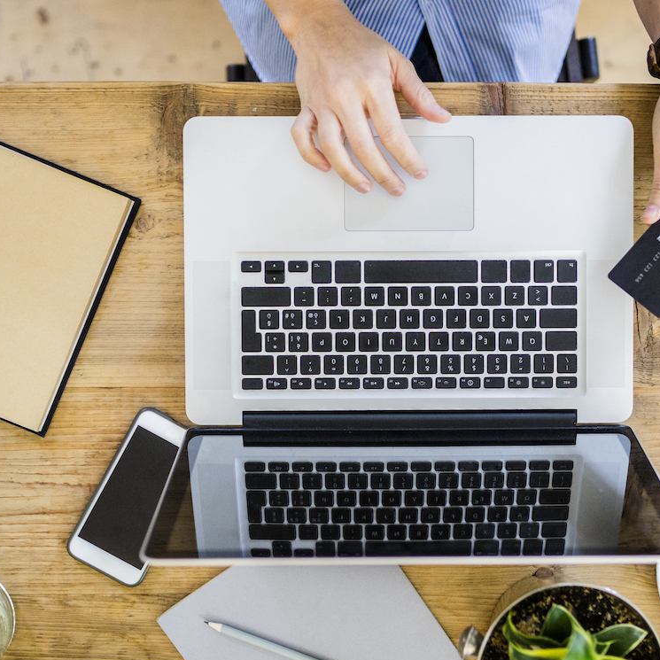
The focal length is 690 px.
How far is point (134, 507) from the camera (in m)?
0.753
